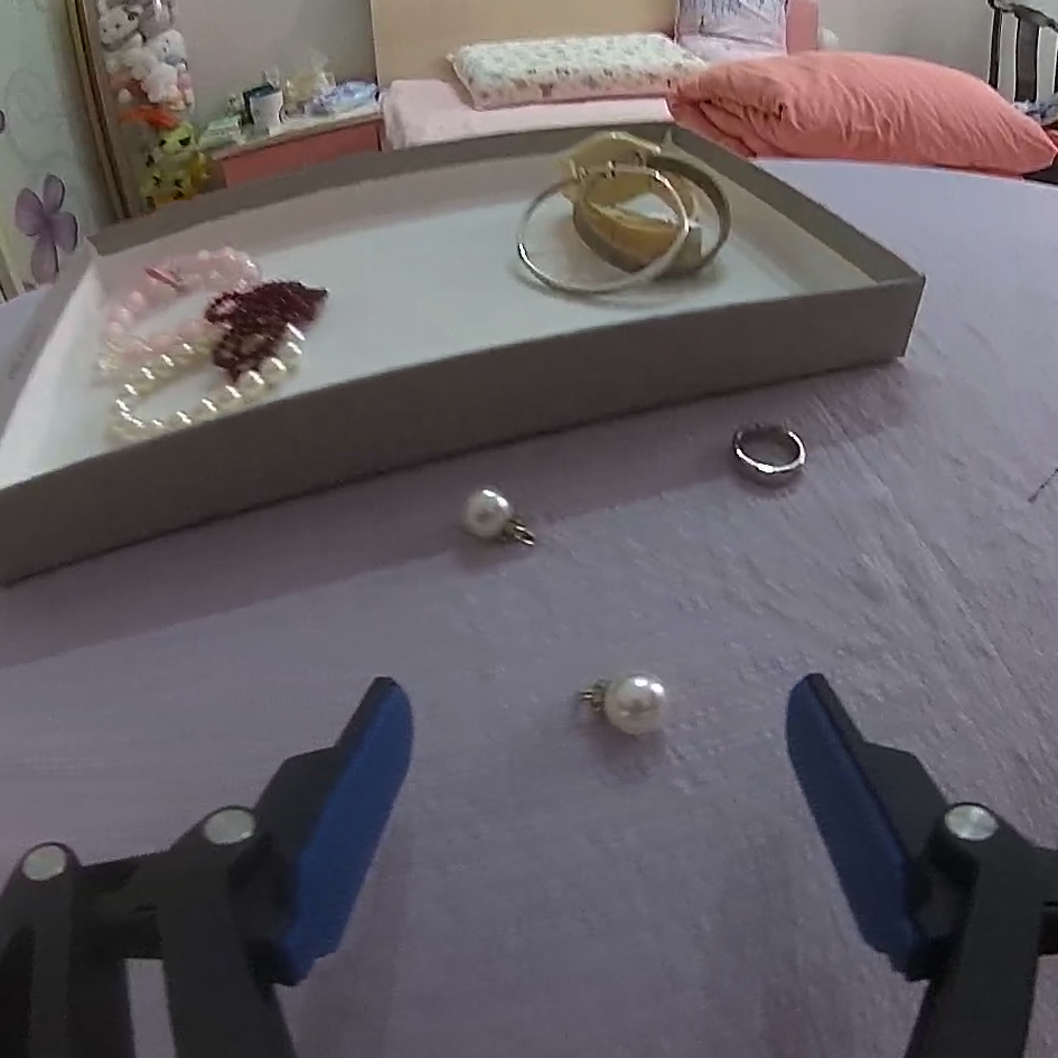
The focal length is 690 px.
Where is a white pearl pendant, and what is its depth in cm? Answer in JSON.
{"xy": [633, 700], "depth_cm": 13.4}
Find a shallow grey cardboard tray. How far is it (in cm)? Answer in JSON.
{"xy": [302, 442], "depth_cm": 16.6}
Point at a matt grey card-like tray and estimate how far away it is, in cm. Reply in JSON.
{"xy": [395, 255], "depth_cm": 27.9}
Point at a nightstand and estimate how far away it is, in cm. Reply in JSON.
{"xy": [309, 139], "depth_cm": 148.0}
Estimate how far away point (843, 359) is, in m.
0.220
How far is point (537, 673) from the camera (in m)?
0.147
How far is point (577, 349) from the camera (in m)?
0.178
